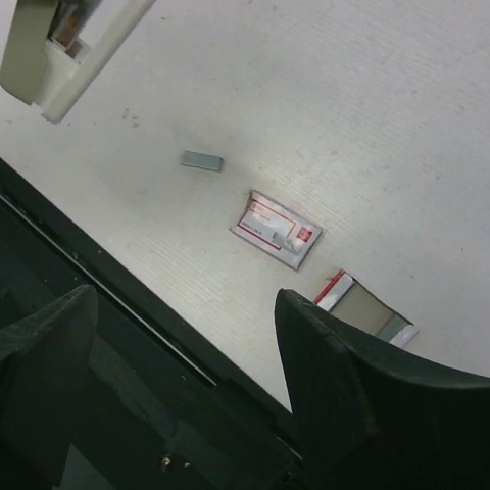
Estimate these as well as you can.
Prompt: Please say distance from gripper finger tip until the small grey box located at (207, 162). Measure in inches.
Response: 9 inches

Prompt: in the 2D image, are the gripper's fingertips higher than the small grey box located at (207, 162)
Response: no

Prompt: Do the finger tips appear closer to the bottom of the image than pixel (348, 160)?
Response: yes

